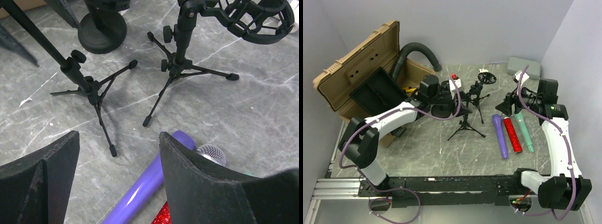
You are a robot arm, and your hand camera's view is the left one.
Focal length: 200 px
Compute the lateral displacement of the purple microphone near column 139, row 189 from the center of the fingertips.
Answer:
28 mm to the right
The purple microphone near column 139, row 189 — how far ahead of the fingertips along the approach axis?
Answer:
33 mm
